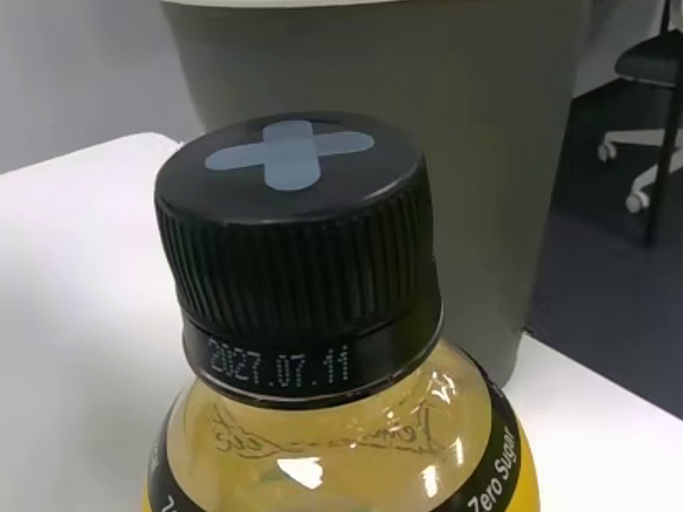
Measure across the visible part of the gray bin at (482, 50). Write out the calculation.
Actual size ~ 17.1 cm
Edge pixels: (184, 71), (556, 158)
Apparent size = sqrt((556 - 184)**2 + (158 - 71)**2) = 382 px
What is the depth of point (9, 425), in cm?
40.2
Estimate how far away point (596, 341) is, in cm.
159.1
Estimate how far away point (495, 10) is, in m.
0.225
